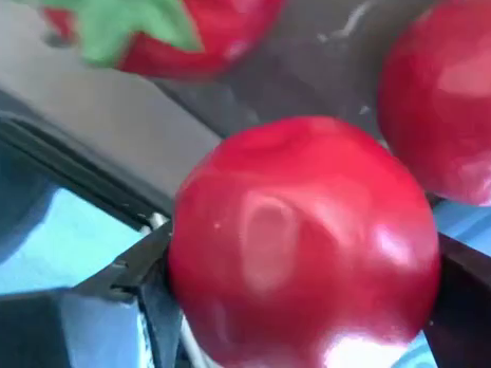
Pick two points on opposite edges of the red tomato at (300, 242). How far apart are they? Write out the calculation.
Physical span ≈ 6.0 cm
Edges: (171, 242), (438, 242)
Span in the image = 438 - 171 = 267 px
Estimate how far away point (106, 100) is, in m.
0.160
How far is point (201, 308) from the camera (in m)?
0.072
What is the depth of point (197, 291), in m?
0.071
